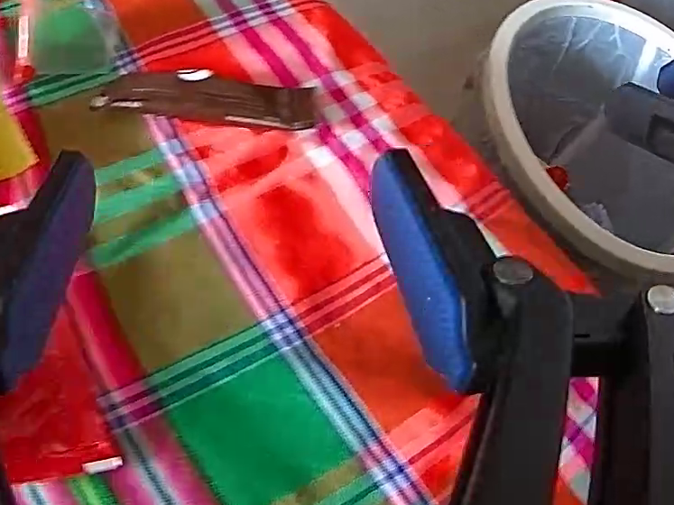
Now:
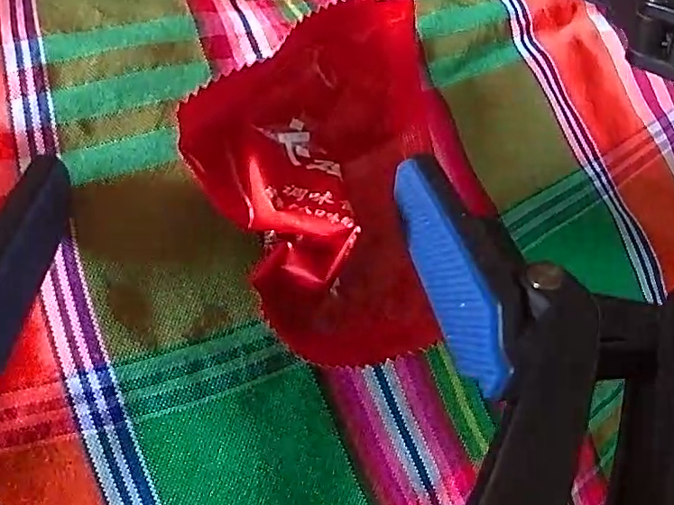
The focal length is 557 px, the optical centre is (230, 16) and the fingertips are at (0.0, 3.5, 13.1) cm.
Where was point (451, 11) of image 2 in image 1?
[116, 197]
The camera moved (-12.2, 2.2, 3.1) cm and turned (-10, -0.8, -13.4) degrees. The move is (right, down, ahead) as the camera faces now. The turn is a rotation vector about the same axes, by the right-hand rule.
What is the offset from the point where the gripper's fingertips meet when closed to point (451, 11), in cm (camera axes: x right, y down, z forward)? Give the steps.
In image 1: (116, 197)
Lens distortion: small
With the camera's turn undone = (116, 197) rotated by (10, 0.8, 13.4) degrees = (102, 66)
Shift in x = 102 − 451 = -349 px
Pixels from centre = 102 − 230 = -128 px
Depth = (focal length × move right − pixels from centre × move ahead) / shift = (557 × (-12.2) − (-128) × 3.1) / (-349) = (-6795.4 − (-396.8)) / (-349) = -6398.6 / (-349) = 18.3 cm
Right of the camera ≈ 7.7 cm
Down from the camera ≈ -0.2 cm
Offset = (right, down, depth) − fingertips = (7.7, -0.2, 18.3) − (0.0, 3.5, 13.1) = (7.7, -3.7, 5.2) cm
Would closing now pinch that exact spot? no
